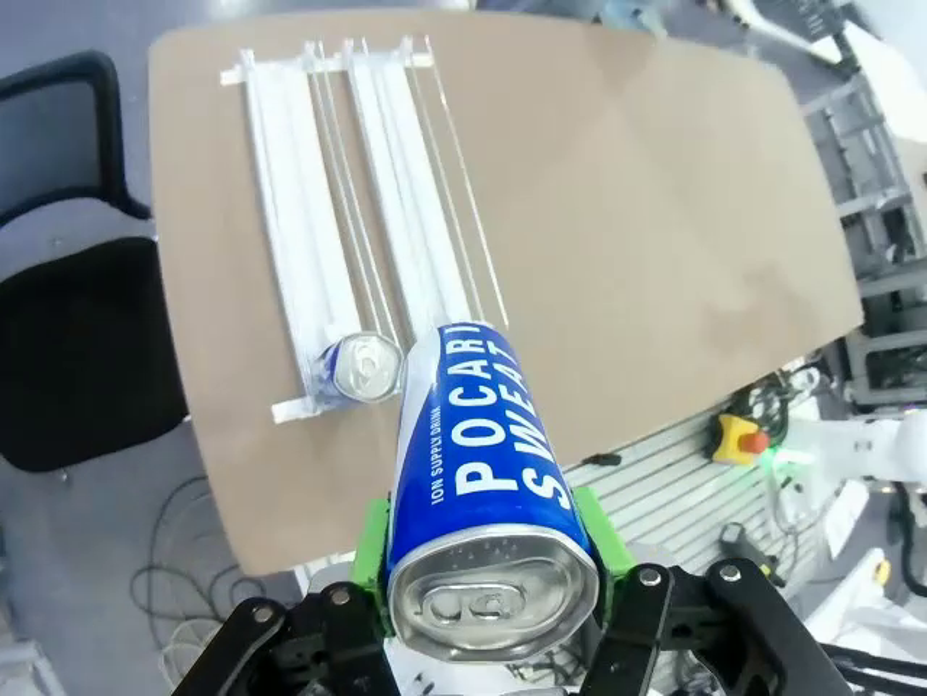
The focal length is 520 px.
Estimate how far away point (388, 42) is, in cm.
53.6
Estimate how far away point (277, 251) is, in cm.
47.2
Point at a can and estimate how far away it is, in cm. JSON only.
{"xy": [355, 370], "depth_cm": 36.1}
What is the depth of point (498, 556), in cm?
10.9
